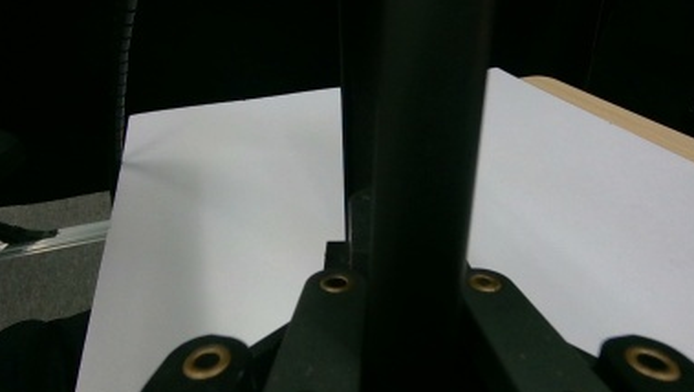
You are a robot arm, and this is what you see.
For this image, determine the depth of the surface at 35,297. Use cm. 102.0
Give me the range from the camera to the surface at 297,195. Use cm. 32.3
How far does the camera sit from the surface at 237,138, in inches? 16.0
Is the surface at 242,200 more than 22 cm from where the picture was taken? Yep
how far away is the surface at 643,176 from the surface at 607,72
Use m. 1.357
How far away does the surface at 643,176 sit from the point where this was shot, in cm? 34.1
